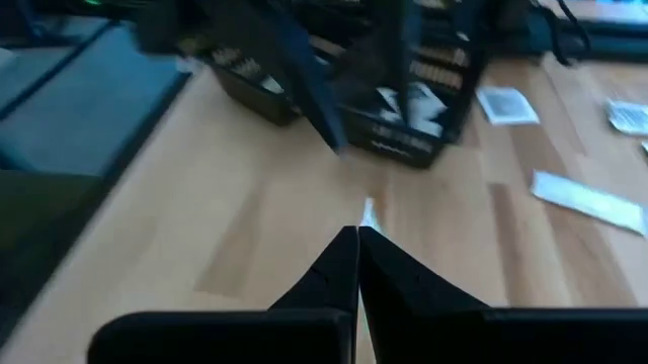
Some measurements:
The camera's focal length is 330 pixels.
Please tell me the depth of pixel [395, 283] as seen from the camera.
About 66 millimeters.
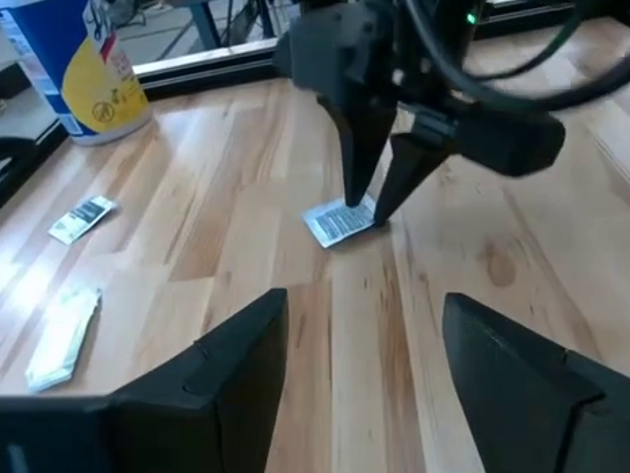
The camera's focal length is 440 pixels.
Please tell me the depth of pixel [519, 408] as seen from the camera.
About 71 millimeters.
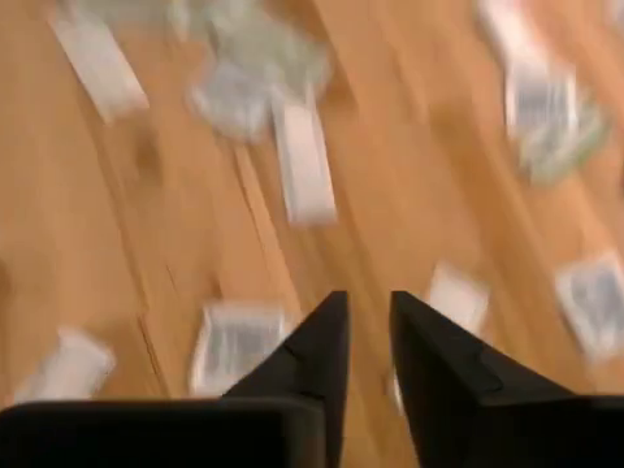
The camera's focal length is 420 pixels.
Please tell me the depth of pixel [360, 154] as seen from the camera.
About 299 millimeters.
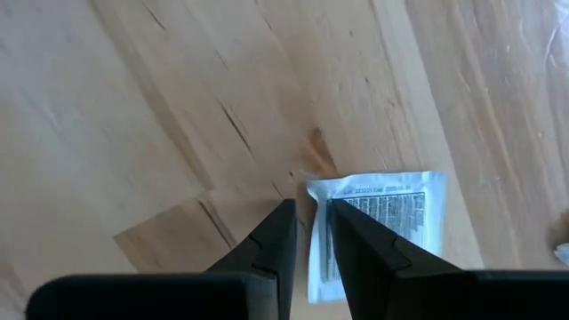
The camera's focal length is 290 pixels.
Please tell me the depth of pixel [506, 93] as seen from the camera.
About 114 millimeters.
